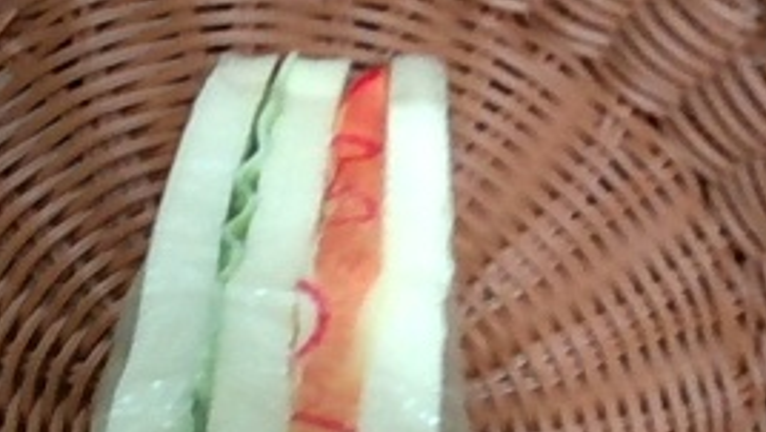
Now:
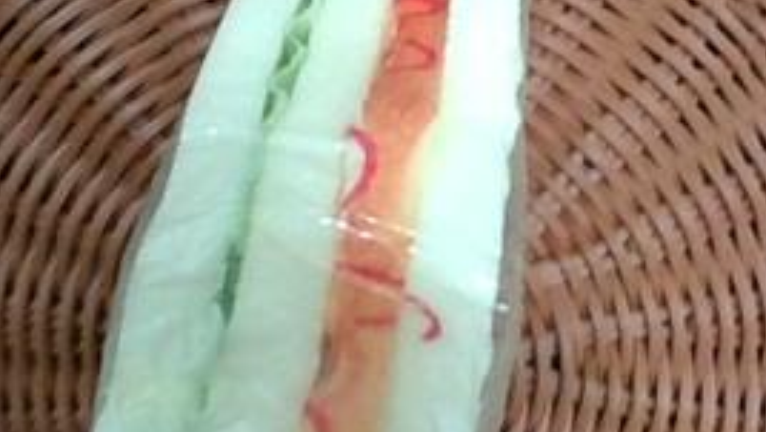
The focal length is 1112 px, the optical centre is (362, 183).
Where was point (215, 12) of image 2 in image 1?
[140, 144]
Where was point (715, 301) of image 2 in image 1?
[607, 423]
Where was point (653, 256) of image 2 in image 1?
[547, 380]
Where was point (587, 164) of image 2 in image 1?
[487, 293]
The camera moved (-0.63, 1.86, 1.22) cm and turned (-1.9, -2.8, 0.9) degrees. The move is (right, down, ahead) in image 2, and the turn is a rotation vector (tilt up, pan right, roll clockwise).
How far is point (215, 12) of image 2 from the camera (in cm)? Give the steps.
Same point in image 1: (140, 144)
Lens distortion: small
With the camera's turn undone = (140, 144) rotated by (1.9, 2.8, -0.9) degrees = (195, 111)
Shift in y = 111 - 12 = 99 px
Pixels from centre = 111 - 183 = -72 px
Depth = (focal length * move down - pixels from centre * move ahead) / shift = (1112 * 1.86 - (-72) * 1.22) / 99 = (2068.32 - (-87.84)) / 99 = 2156.16 / 99 = 21.8 cm
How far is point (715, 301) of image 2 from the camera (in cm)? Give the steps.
Same point in image 1: (607, 423)
Lens distortion: small
With the camera's turn undone = (607, 423) rotated by (1.9, 2.8, -0.9) degrees = (666, 383)
Shift in y = 383 - 301 = 82 px
Pixels from centre = 383 - 183 = 200 px
Depth = (focal length * move down - pixels from centre * move ahead) / shift = (1112 * 1.86 - 200 * 1.22) / 82 = (2068.32 - 244) / 82 = 1824.32 / 82 = 22.2 cm
